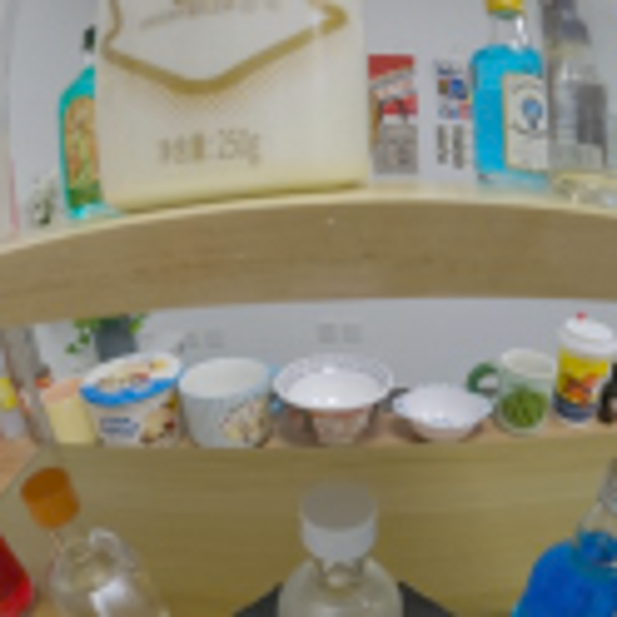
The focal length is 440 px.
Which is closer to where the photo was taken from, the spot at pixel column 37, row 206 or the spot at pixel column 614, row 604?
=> the spot at pixel column 614, row 604
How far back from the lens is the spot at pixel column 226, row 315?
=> approx. 200.9 cm
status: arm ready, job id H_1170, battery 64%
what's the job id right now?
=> it's H_1170
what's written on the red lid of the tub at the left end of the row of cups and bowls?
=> that tub's lid is actually blue and white, not red, and the writing is too blurry to read.
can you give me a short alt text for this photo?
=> wooden shelves holding bottles, cups, bowls and a large pale package, seen up close.
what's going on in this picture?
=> it's a blurry close-up of light wood shelving with colorful bottles and a big cream package up top, a row of cups and bowls in the middle, and more bottles in front.
